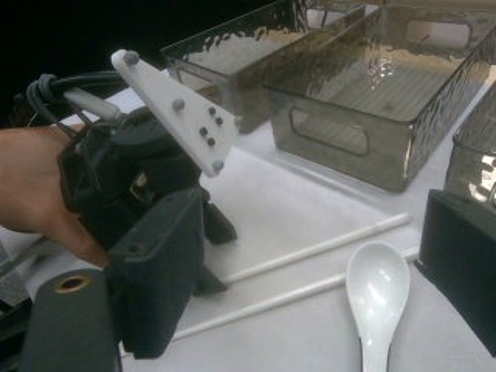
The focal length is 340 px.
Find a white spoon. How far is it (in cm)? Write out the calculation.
Location: (377, 272)
Edges: (352, 306), (403, 306)
Size in pixels = 403 - 352 = 51 px
Physical size ~ 3.3 cm
Depth = focal length * physical size / size in pixels = 340 * 3.3 / 51 = 22.0 cm
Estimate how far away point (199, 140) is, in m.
0.182
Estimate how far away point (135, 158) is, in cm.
16.9
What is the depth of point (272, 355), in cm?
21.8
